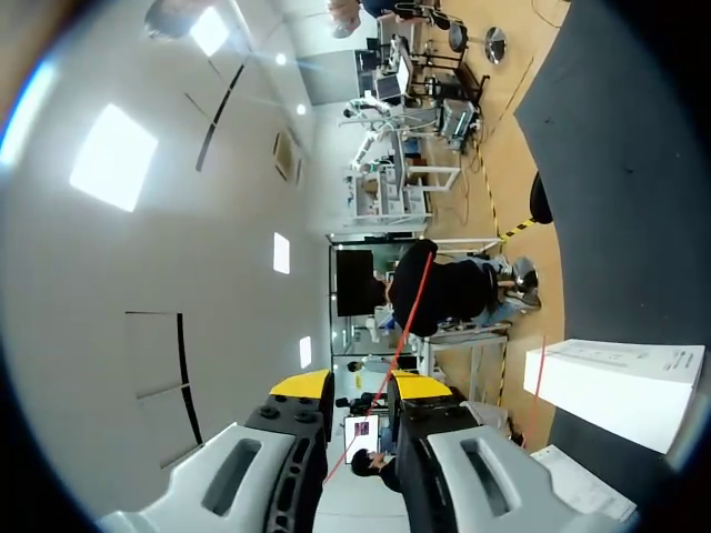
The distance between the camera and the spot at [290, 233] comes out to 13.1 feet.
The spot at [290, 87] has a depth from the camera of 10.9 feet.
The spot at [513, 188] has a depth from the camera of 4.8 feet.
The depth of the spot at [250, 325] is 8.5 feet.
